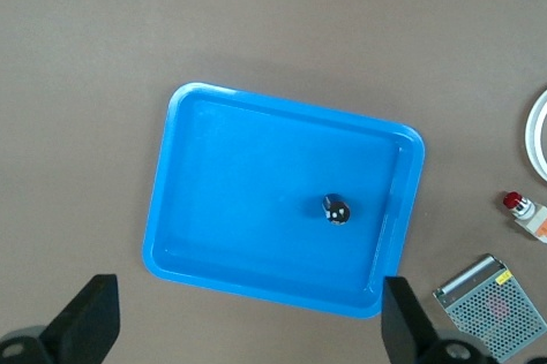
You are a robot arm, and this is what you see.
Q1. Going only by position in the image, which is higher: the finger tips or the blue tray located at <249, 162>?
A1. The blue tray located at <249, 162>.

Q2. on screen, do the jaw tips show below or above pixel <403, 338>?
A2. Above.

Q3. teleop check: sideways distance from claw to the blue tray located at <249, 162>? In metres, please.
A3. 0.029 metres to the left.

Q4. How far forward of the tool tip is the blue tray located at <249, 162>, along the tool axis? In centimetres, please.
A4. 44.0 centimetres.

